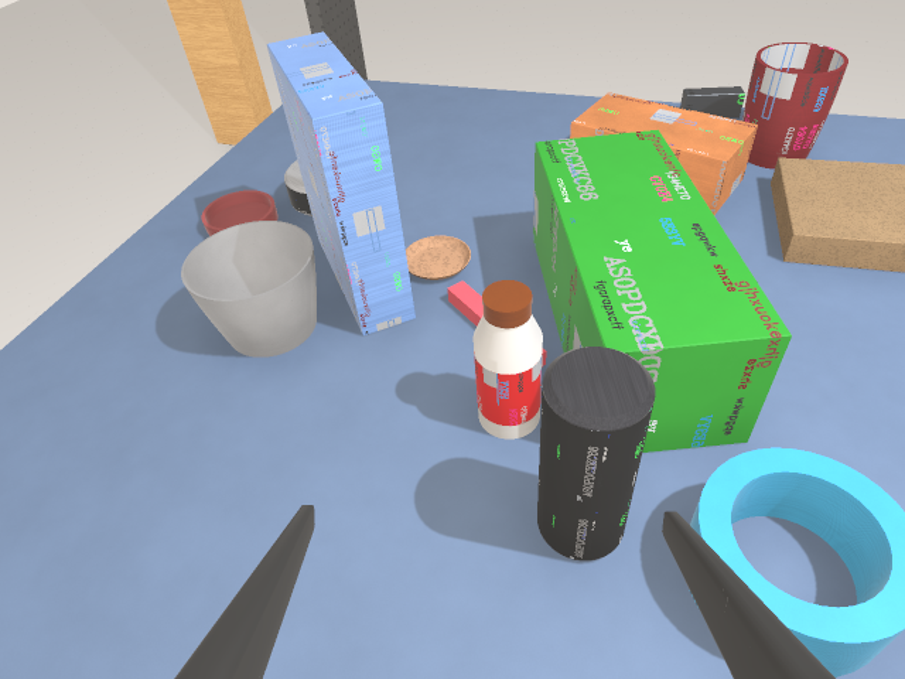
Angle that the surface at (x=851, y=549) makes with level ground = 90 deg
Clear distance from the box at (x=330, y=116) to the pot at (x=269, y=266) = 16 mm
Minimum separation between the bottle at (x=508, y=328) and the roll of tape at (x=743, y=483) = 118 mm
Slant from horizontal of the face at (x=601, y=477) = 90 deg
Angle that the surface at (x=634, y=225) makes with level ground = 0 deg
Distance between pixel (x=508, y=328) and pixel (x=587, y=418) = 107 mm
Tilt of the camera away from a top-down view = 46 deg
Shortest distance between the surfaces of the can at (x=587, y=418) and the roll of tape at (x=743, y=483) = 35 mm
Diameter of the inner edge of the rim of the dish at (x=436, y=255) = 62 mm
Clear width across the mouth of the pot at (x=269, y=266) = 99 mm
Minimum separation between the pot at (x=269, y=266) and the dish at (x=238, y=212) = 94 mm
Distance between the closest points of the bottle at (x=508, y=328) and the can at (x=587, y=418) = 48 mm
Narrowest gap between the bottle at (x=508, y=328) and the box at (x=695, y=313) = 28 mm
